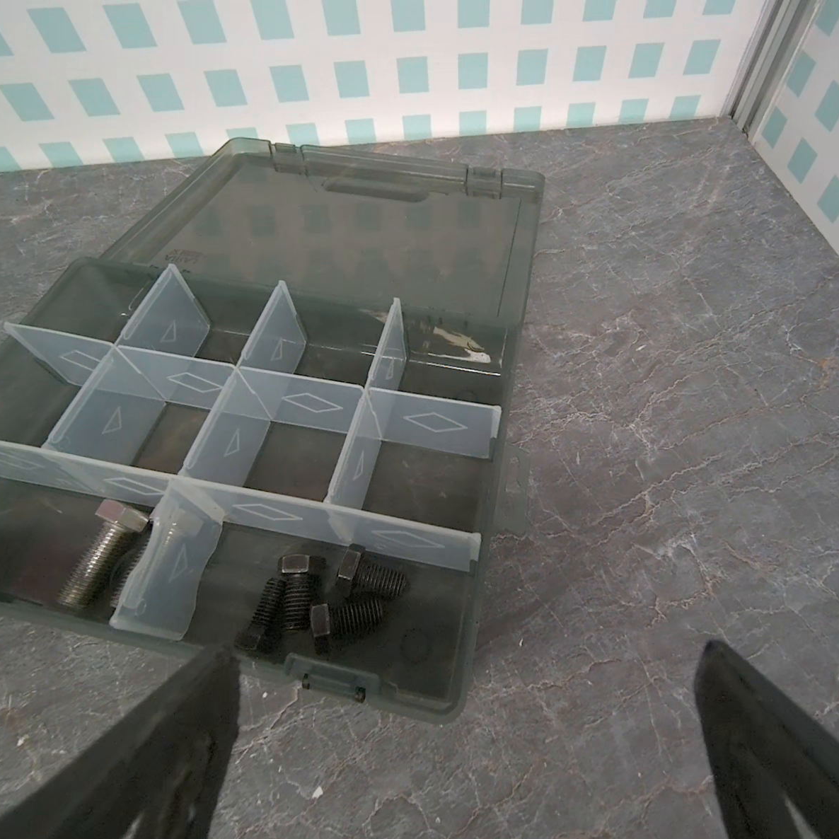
Approach-axis distance from fingertips to the lid, please.
1: 36.8 centimetres 2: 79.6 centimetres
Answer: 1
Which one, up or down in the camera frame, makes the tool point straight at the lid?
1: up 2: down
Answer: 1
How much do the fingers need to go left or right to get in line with the lid?
1: 9.2 centimetres right 2: 9.2 centimetres left
Answer: 2
